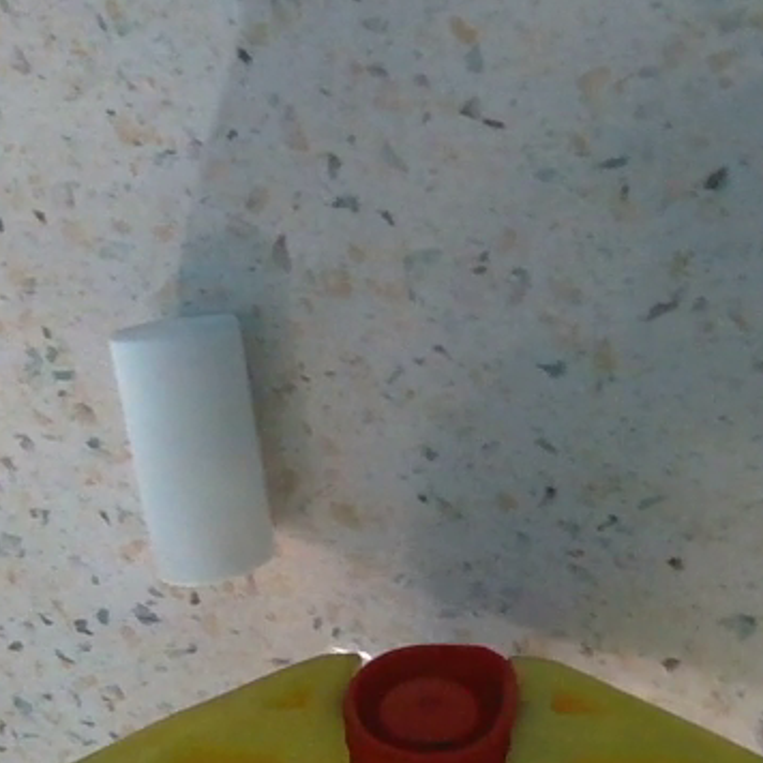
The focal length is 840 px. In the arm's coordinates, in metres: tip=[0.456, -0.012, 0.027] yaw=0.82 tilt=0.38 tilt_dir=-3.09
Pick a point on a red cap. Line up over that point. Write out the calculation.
Red cap: at (429, 704)
Where the gripper would land: (429, 708)
Offset right in the picture ≈ 0.003 m
Offset up in the picture ≈ 0.008 m
Picture right, in the arm's axes = (cos(yaw), sin(yaw)) = (cos(0.82), sin(0.82)) = (0.682, 0.731)
Picture up, in the arm's axes = (-sin(yaw), cos(yaw)) = (-0.731, 0.682)
Move = offset right × picture right + offset up × picture up = 0.003 × (0.682, 0.731) + 0.008 × (-0.731, 0.682) = (-0.004, 0.008) m
Goal = tip + move = (0.456, -0.012) + (-0.004, 0.008) = (0.452, -0.004) m
Distance to move = √((-0.004)² + 0.008²) = 0.009 m
Lined up before moving (within 0.02 m)? 0.009 < 0.02, so yes
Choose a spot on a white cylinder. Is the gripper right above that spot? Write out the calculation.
White cylinder: at (193, 446)
Where the gripper would land: (429, 708)
Offset right in the picture ≈ -0.029 m
Offset up in the picture ≈ 0.028 m
Picture right, in the arm's axes = (cos(yaw), sin(yaw)) = (cos(0.82), sin(0.82)) = (0.682, 0.731)
Picture up, in the arm's axes = (-sin(yaw), cos(yaw)) = (-0.731, 0.682)
Move = offset right × picture right + offset up × picture up = -0.029 × (0.682, 0.731) + 0.028 × (-0.731, 0.682) = (-0.040, -0.002) m
Goal = tip + move = (0.456, -0.012) + (-0.040, -0.002) = (0.416, -0.014) m
Distance to move = √((-0.040)² + (-0.002)²) = 0.040 m
Lined up (within 0.02 m)? 0.040 ≥ 0.02, so no
